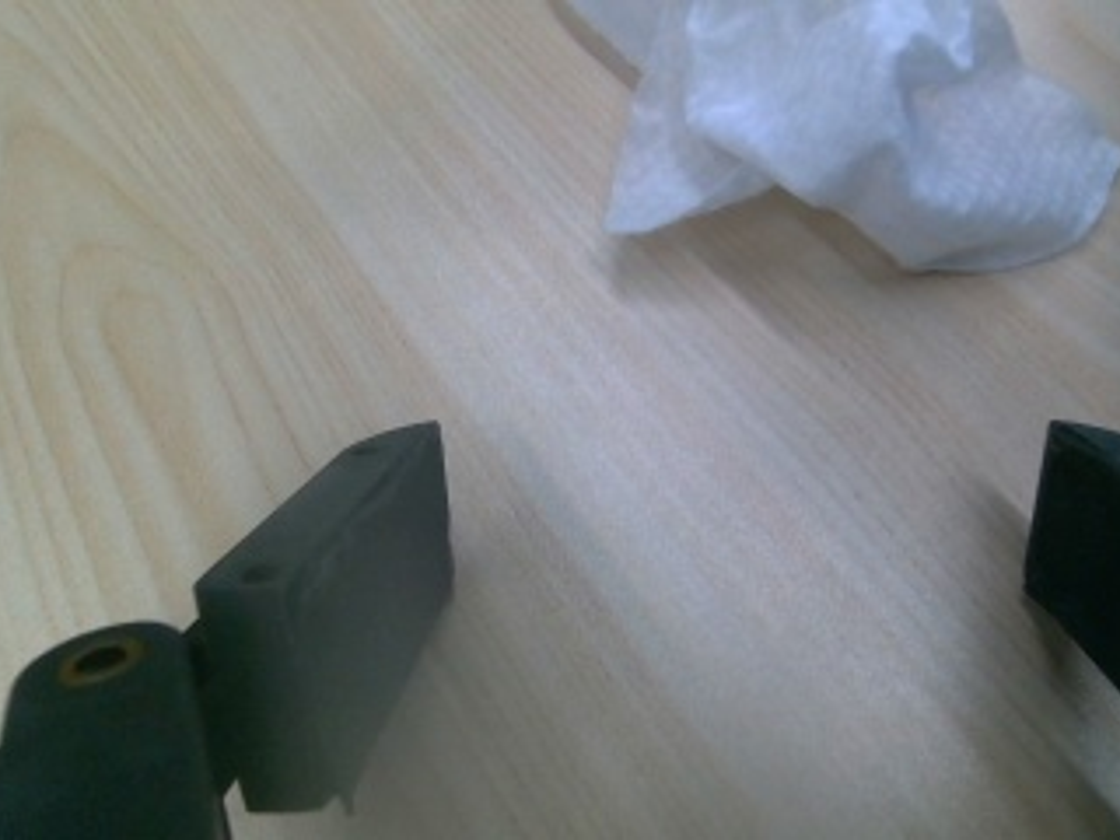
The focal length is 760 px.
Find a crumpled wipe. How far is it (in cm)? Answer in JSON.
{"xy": [859, 120], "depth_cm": 10.0}
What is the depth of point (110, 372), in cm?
11.8
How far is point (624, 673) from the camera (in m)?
0.096
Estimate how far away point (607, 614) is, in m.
0.100
